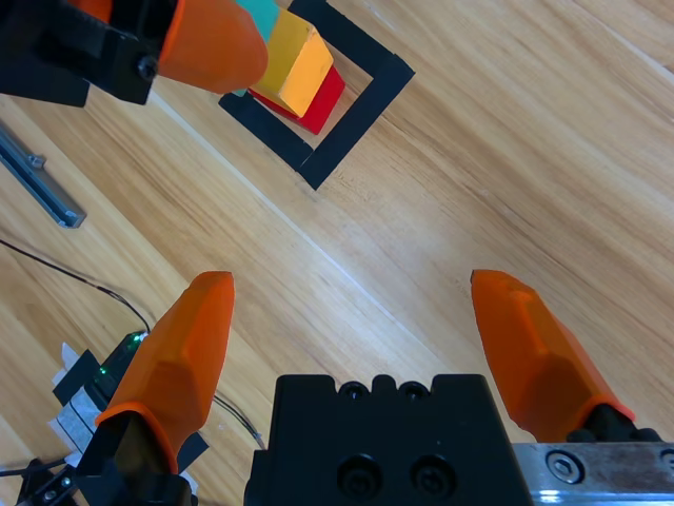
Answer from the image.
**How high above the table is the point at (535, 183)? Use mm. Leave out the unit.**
0

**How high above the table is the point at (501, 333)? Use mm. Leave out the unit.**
153

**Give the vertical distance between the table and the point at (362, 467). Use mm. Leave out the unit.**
216

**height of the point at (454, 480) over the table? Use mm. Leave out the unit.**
216

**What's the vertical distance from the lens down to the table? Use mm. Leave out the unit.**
281

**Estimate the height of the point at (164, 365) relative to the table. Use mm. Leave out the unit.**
202

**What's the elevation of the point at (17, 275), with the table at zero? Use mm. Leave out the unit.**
0

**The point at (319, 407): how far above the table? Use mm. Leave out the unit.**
210

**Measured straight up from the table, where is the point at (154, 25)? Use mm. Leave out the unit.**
182

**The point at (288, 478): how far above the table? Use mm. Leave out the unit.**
222

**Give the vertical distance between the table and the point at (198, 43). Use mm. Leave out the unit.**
169

